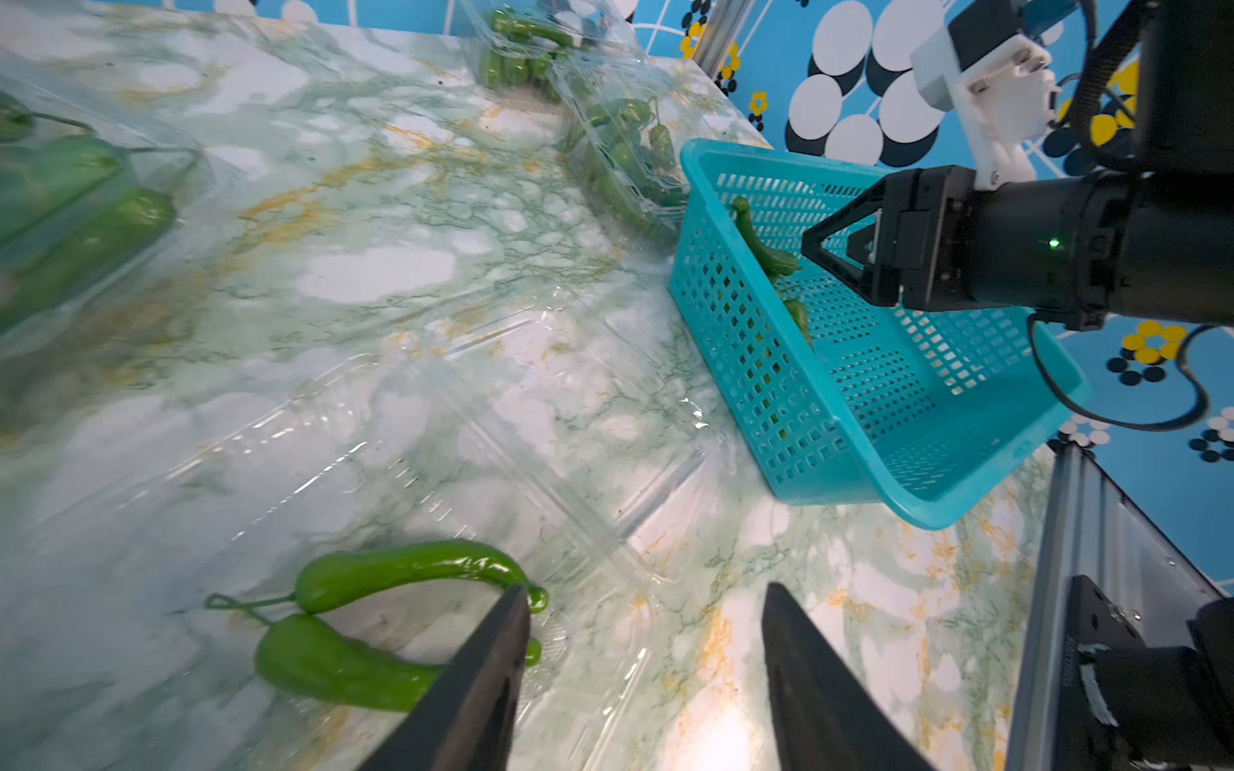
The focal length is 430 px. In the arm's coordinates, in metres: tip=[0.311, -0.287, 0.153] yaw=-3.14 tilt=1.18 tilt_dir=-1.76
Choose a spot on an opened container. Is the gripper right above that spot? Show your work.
Opened container: pixel (468, 427)
Spot straight below the gripper: (508, 665)
Error right in the picture: about -0.043 m
Error up in the picture: about 0.104 m
Picture right, in the arm's axes = (cos(yaw), sin(yaw)) = (cos(-3.14), sin(-3.14)) = (-1.000, -0.002)
Picture up, in the arm's axes = (-sin(yaw), cos(yaw)) = (0.002, -1.000)
Move = error right * picture right + error up * picture up = -0.043 * (-1.000, -0.002) + 0.104 * (0.002, -1.000) = (0.043, -0.104) m
Goal = tip + move = (0.311, -0.287) + (0.043, -0.104) = (0.354, -0.391) m
Distance to move = sqrt(0.043^2 + (-0.104)^2) = 0.113 m
Lined up (within 0.02 m)? 0.113 >= 0.02, so no
